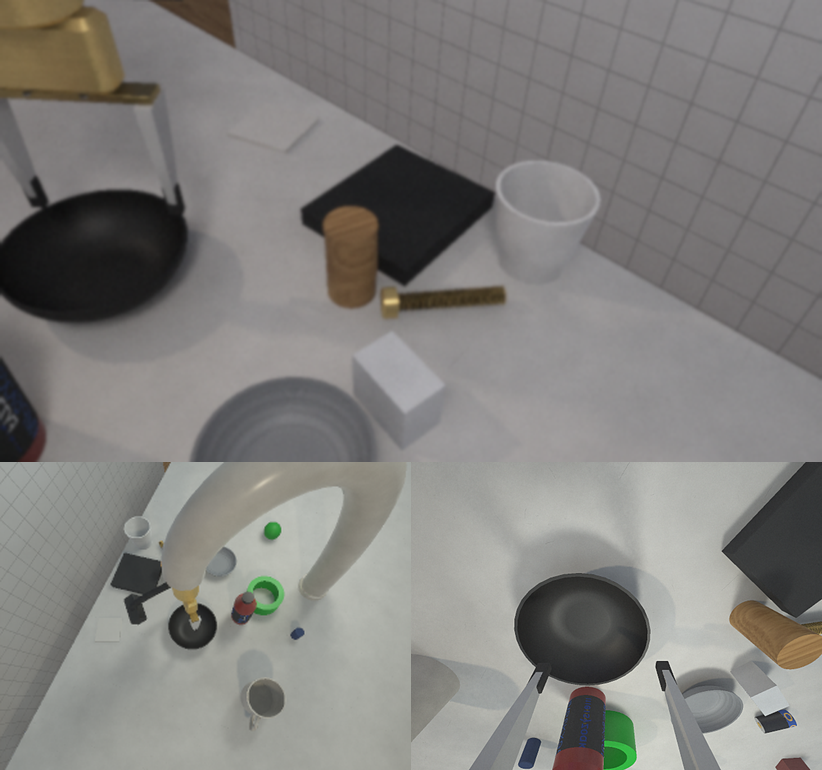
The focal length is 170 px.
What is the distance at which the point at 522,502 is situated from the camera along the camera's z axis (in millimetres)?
156

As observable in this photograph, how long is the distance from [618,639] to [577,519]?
0.138 metres

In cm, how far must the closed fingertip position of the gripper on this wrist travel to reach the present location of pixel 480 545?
16.9

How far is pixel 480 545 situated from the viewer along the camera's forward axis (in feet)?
0.564

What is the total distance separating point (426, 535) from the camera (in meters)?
0.166

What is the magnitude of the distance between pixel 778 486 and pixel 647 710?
0.332 m

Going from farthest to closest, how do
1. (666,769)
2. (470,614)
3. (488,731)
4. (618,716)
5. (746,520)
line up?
(666,769) > (488,731) > (618,716) > (470,614) > (746,520)

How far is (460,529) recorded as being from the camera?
164 millimetres

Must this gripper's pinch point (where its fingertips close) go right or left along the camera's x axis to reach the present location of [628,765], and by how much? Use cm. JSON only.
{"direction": "right", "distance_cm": 3.1}

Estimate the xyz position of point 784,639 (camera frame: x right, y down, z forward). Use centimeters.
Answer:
(14.7, 2.1, 15.1)

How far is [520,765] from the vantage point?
0.305 meters

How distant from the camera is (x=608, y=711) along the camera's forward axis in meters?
0.299

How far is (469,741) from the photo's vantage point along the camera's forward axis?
0.336 meters

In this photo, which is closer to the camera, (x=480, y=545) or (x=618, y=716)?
(x=480, y=545)

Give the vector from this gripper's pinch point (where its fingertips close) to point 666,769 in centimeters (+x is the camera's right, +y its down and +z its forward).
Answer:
(13.2, 32.6, 26.6)

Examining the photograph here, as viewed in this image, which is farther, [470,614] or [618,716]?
[618,716]

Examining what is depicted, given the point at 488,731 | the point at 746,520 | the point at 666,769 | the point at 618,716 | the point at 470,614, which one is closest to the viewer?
the point at 746,520

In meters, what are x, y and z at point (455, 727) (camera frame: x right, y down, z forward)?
(-0.293, 0.204, 0.314)

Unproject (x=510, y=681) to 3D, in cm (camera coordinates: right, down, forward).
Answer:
(-16.1, 10.0, 26.2)

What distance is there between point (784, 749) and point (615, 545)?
56.1 cm

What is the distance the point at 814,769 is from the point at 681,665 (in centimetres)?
53.4

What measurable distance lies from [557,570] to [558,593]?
2.5cm

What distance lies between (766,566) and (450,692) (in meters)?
0.419

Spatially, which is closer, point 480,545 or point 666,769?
point 480,545

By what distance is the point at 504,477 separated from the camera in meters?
0.147

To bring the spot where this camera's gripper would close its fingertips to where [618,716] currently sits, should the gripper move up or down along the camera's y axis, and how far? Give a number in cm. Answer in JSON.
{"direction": "down", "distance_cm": 13.1}

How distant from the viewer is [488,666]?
0.247m
